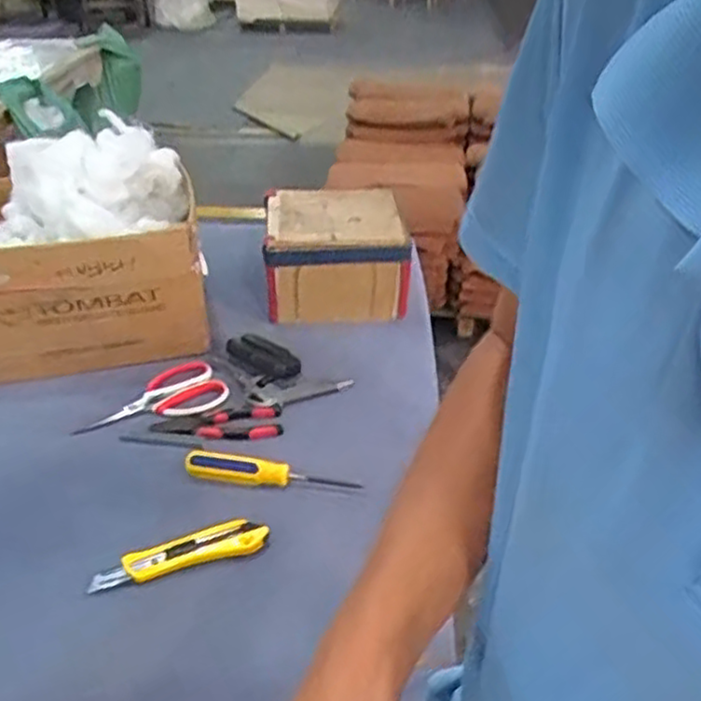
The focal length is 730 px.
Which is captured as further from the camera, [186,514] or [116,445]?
[116,445]

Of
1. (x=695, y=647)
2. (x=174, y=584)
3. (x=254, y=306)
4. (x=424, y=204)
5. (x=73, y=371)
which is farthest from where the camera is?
(x=424, y=204)

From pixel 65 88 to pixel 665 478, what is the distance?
2.515m

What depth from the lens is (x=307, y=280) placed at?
1047mm

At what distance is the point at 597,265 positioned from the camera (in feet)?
0.849

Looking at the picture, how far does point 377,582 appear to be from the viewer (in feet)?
1.158

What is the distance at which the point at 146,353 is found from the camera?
0.990 metres

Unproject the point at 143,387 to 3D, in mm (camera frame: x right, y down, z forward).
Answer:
(-269, 48, 952)

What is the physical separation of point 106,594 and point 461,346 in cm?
180.1

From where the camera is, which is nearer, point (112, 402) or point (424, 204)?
point (112, 402)

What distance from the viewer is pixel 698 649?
0.770 ft

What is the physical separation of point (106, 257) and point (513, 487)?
27.40 inches

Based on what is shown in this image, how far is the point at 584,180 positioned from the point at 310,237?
0.786 m

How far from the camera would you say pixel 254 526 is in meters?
0.746

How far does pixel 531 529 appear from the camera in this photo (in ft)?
1.023

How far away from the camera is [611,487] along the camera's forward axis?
0.261 m

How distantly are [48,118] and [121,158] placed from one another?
1.591 meters

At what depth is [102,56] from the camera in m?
2.512

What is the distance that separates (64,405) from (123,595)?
0.329 m

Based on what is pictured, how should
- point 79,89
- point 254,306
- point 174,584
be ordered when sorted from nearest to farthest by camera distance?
point 174,584, point 254,306, point 79,89

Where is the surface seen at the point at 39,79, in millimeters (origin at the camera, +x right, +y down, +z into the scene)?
(-955, -832, 2256)

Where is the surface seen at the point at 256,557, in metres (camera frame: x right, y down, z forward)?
(-0.093, 0.205, 0.726)

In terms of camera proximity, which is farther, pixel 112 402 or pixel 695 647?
pixel 112 402
